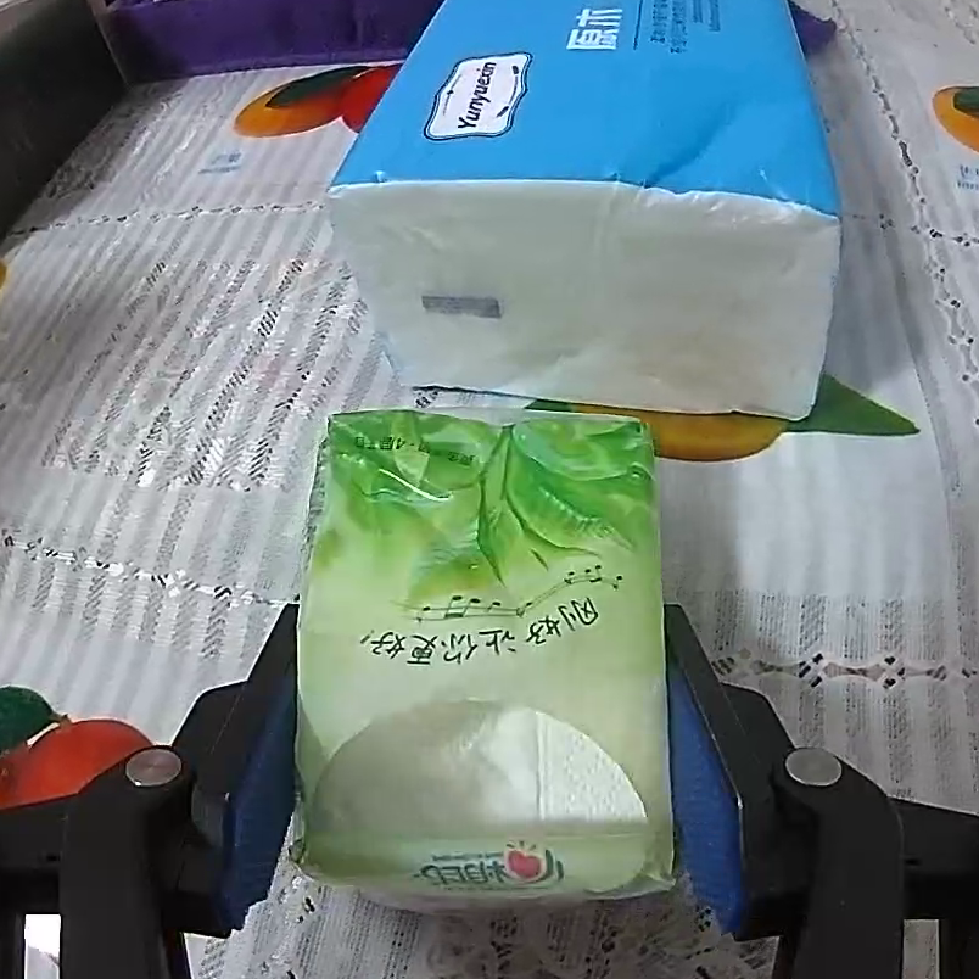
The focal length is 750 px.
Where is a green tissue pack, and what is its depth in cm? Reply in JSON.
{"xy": [484, 750], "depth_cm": 9.2}
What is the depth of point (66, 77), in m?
0.250
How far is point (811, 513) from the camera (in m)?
0.131
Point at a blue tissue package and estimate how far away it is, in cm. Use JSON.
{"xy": [586, 195], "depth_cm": 11.1}
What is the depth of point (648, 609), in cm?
10.3
